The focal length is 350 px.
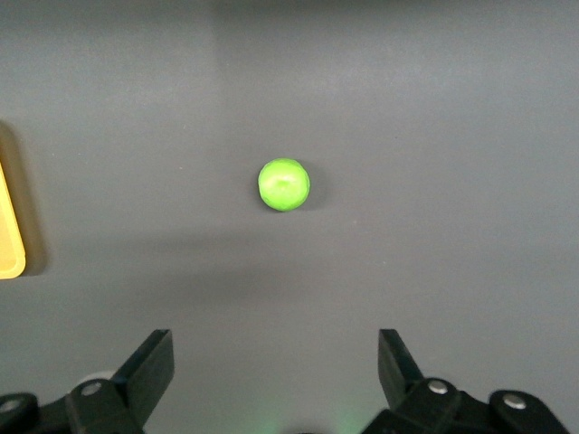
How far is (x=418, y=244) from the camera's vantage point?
0.581 meters

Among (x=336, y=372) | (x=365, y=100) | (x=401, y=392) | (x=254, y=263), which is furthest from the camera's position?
(x=336, y=372)

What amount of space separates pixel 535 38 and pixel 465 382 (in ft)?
1.912

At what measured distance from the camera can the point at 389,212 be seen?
57.0 cm

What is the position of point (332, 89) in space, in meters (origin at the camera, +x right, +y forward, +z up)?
(0.061, 0.525, 0.195)

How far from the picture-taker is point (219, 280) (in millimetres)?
607

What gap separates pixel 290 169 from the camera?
0.494 m

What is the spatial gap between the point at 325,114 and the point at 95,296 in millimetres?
508

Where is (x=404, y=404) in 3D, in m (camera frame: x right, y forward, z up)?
(0.033, 0.101, -0.054)

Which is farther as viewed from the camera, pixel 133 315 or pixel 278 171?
pixel 133 315

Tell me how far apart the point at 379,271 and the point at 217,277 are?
0.911ft

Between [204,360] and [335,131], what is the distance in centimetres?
47.1

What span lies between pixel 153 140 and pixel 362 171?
1.095 ft

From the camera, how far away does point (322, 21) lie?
0.503 metres

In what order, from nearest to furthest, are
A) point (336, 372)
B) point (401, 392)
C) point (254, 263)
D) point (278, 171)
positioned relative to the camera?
point (401, 392) → point (278, 171) → point (254, 263) → point (336, 372)

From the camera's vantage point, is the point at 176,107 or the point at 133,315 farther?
the point at 133,315

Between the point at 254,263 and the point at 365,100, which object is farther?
the point at 254,263

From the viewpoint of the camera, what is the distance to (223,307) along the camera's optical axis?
2.033 ft

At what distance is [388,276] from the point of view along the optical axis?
1.959 ft

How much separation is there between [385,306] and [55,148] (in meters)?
0.608

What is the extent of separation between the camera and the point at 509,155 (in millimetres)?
542

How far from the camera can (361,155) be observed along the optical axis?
54.9 cm

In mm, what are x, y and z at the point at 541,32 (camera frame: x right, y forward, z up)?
(359, 499, 268)
